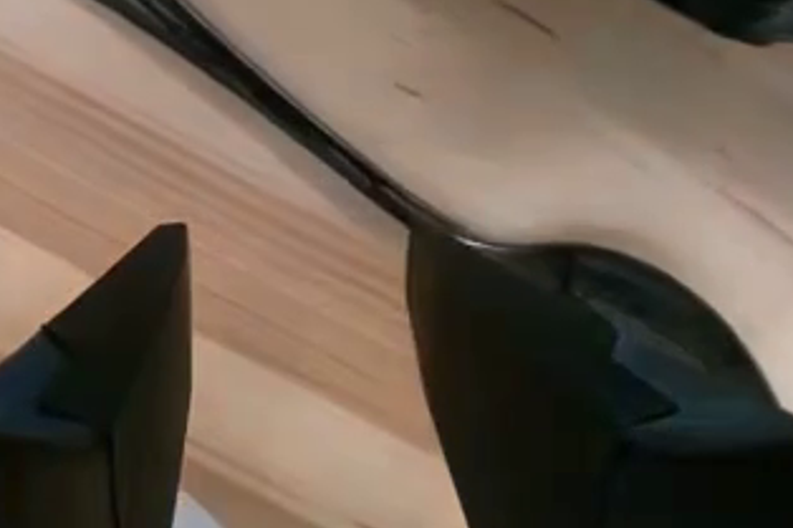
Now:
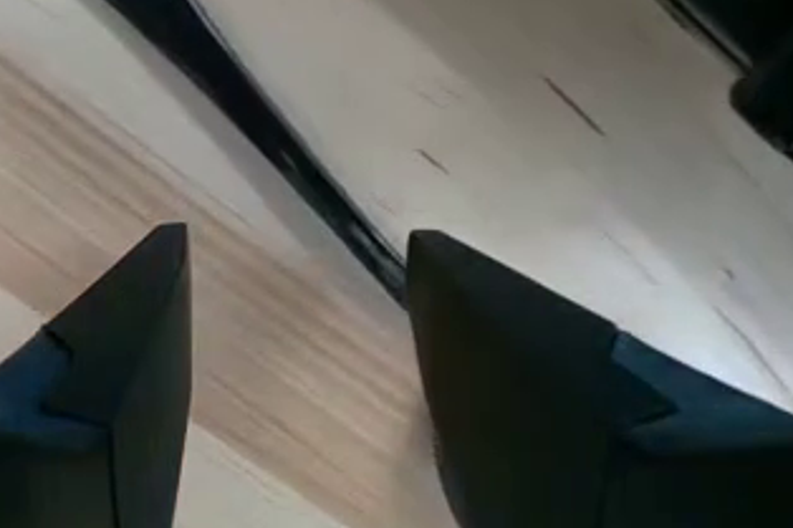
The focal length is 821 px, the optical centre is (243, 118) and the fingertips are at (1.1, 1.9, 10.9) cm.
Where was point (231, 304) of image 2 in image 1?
[258, 248]
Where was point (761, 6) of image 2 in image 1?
out of view
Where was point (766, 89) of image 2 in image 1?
out of view
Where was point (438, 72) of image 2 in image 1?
[396, 10]
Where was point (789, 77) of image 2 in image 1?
out of view
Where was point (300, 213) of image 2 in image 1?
[303, 158]
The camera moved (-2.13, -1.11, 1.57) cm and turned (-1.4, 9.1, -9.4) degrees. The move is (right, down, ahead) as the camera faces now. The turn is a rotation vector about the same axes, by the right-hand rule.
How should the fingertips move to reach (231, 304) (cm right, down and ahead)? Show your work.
Same point in image 1: (258, 248)
Lens distortion: small
Corrected for the turn = (258, 248) rotated by (1.4, -9.1, 9.4) degrees = (107, 219)
Shift in x = 107 − 231 = -124 px
Pixels from centre = 107 − 243 = -136 px
Depth = (focal length × move right − pixels from centre × move ahead) / shift = (821 × (-2.13) − (-136) × 1.57) / (-124) = (-1748.73 − (-213.52)) / (-124) = -1535.21 / (-124) = 12.4 cm
Right of the camera = (x − centre x) × depth / focal length = (231 − 243) × 12.4 / 821 = -0.2 cm
Down from the camera = (y − centre y) × depth / focal length = (304 − 118) × 12.4 / 821 = 2.8 cm
From the fingertips = (right, down, depth) − fingertips = (-0.2, 2.8, 12.4) − (1.1, 1.9, 10.9) = (-1.3, 0.9, 1.5) cm
Is that point where the fingertips would close? maybe
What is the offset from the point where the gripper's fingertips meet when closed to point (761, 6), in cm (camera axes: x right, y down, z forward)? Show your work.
Same point in image 1: out of view, so can't triangulate
Depth by eye ≈ 9.3 cm
Right of the camera = (x − centre x) × depth / focal length = (761 − 243) × 9.3 / 821 = 5.9 cm
Down from the camera = (y − centre y) × depth / focal length = (6 − 118) × 9.3 / 821 = -1.3 cm
From the fingertips = (right, down, depth) − fingertips = (5.9, -1.3, 9.3) − (1.1, 1.9, 10.9) = (4.8, -3.2, -1.6) cm
Is that point where the fingertips would close? no
